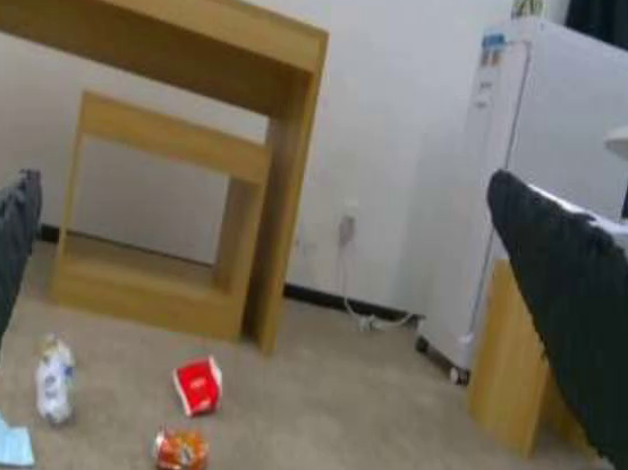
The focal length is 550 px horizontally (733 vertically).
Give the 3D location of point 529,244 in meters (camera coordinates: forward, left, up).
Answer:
(0.121, -0.043, -0.001)

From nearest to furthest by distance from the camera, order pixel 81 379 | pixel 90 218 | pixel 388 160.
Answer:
pixel 81 379 → pixel 90 218 → pixel 388 160

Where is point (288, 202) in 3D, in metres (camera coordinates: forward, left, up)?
(1.632, 0.083, 0.074)

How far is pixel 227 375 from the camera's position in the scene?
1434 millimetres

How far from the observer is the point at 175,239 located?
2115 millimetres

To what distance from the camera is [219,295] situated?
1.683m

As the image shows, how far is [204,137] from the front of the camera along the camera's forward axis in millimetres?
1544

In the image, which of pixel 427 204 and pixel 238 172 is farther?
pixel 427 204

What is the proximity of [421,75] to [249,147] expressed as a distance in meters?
1.100

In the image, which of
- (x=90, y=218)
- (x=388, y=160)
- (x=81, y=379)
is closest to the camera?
(x=81, y=379)

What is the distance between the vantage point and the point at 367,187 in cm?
241.4

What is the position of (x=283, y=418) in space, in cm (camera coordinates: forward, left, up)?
(132.8, 7.9, -32.9)

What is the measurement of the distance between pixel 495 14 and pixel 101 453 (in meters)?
2.217

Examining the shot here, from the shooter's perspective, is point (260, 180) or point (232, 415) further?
point (260, 180)

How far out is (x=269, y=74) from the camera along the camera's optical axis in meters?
1.807

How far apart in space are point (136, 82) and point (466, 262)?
52.13 inches

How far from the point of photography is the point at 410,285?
2.563m

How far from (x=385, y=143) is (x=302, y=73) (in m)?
0.823

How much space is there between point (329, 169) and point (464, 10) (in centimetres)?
79.5

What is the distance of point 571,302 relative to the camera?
110 mm

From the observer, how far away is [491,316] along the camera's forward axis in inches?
69.70

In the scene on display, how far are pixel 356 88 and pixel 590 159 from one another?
0.858m
